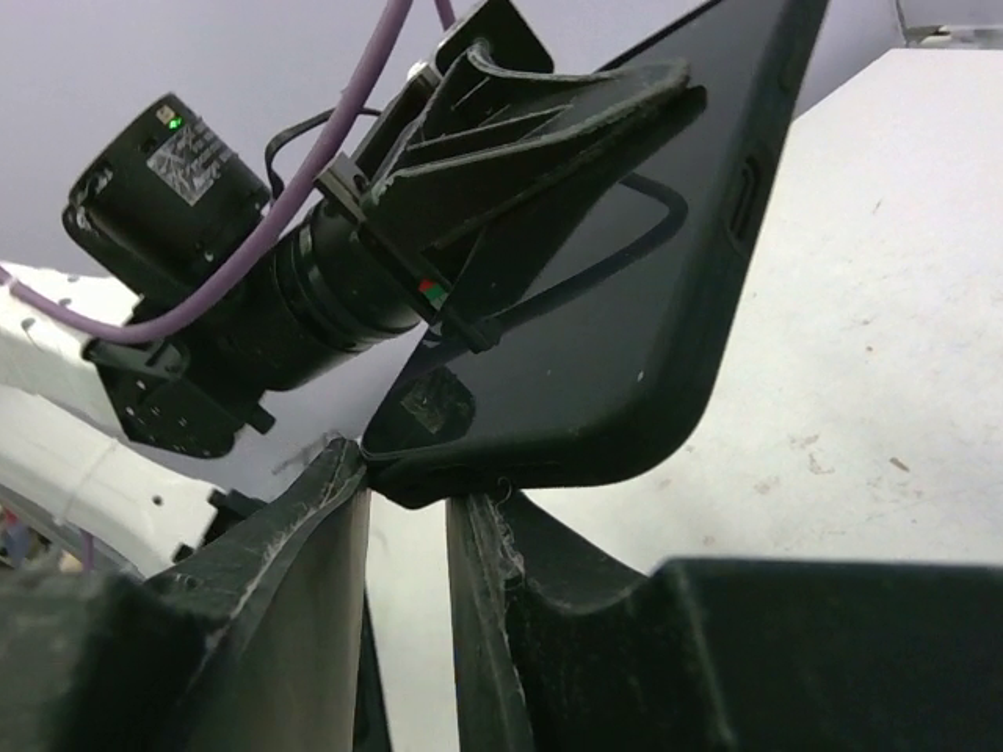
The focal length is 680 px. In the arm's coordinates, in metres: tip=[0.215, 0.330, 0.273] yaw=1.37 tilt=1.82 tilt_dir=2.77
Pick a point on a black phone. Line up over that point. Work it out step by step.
Black phone: at (566, 408)
Spot straight below the gripper: (407, 458)
Offset right in the picture ≈ 0.041 m
Offset up in the picture ≈ -0.038 m (measured parallel to the ground, though from here the point appears above the landing spot)
Picture right, in the arm's axes = (cos(yaw), sin(yaw)) = (cos(1.37), sin(1.37)) = (0.199, 0.980)
Picture up, in the arm's axes = (-sin(yaw), cos(yaw)) = (-0.980, 0.199)
Move = offset right × picture right + offset up × picture up = 0.041 × (0.199, 0.980) + (-0.038) × (-0.980, 0.199) = (0.045, 0.033) m
Goal = tip + move = (0.215, 0.330) + (0.045, 0.033) = (0.260, 0.363) m
Distance to move = √(0.045² + 0.033²) = 0.056 m
Lined up before moving (within 0.02 m)? 0.056 ≥ 0.02, so no
